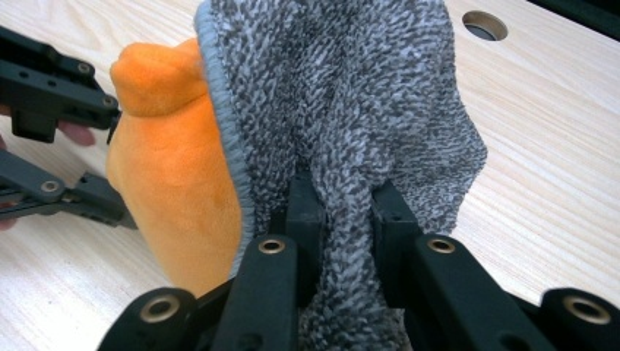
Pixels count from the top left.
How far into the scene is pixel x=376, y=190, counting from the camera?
about 8.8 cm
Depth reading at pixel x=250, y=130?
about 8.6 cm
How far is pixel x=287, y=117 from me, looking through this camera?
about 9.3 cm
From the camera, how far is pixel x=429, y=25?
about 8.6 cm
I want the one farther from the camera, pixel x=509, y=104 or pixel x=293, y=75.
pixel x=509, y=104
